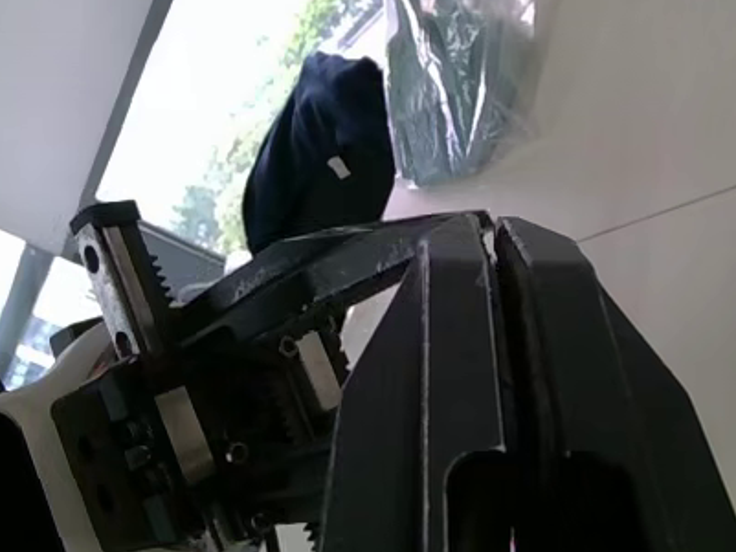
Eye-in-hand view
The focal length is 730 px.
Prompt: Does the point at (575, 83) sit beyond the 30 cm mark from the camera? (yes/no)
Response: yes

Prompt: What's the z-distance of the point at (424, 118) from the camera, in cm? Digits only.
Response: 53.5

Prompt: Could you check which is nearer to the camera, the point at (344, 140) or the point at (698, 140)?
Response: point at (698, 140)

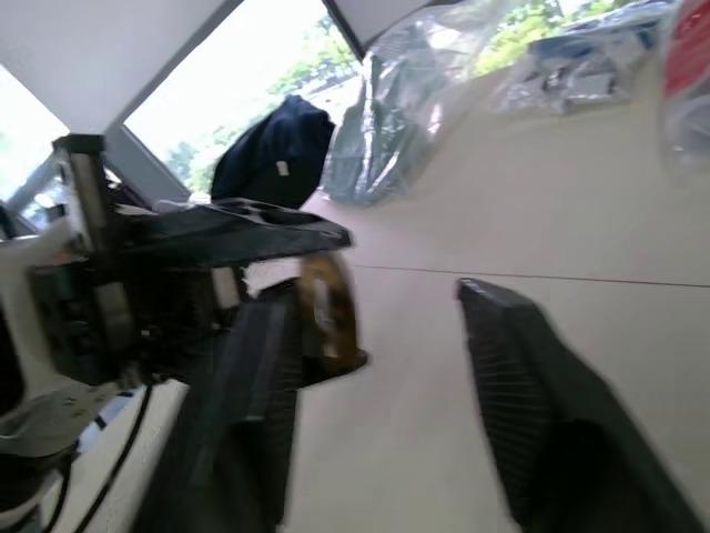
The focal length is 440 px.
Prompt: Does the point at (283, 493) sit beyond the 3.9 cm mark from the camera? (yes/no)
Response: yes

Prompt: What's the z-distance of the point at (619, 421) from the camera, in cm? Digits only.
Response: 6.1

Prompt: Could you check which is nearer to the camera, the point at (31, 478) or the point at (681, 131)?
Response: point at (31, 478)

